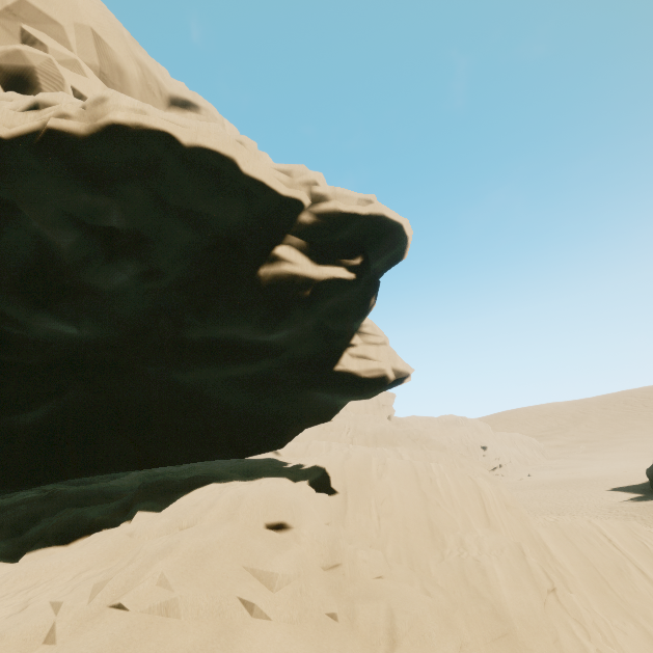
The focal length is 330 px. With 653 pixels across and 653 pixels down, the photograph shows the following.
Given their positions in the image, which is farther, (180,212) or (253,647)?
(180,212)

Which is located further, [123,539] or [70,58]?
[70,58]

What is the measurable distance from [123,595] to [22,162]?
7.60 m

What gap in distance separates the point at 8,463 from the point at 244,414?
6.30 m

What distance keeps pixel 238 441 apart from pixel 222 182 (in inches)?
328

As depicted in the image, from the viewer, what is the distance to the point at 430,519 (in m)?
12.3

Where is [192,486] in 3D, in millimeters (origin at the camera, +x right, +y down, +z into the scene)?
(-4312, 5131, 10709)

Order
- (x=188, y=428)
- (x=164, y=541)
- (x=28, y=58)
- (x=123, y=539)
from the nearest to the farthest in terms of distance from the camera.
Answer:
(x=164, y=541) → (x=123, y=539) → (x=188, y=428) → (x=28, y=58)

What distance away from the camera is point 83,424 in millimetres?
9628

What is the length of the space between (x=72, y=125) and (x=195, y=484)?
33.0 feet

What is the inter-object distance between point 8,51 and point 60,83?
2057 mm

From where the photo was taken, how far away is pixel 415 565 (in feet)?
31.9

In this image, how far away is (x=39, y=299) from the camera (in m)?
7.84

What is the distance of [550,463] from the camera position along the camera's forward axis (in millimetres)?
69127

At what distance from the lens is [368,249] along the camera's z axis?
978cm

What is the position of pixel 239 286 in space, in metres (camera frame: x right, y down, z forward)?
(-2.26, -1.06, 8.58)

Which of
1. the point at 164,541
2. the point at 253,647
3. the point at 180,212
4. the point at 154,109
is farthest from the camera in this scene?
the point at 180,212

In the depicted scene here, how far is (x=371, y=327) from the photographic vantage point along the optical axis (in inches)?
445

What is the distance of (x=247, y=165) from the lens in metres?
7.65

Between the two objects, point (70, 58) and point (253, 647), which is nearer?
point (253, 647)

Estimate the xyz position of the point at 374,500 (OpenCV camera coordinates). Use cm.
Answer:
(170, 619, 1186)

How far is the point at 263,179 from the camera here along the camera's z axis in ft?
25.7

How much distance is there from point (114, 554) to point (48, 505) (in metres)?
8.22
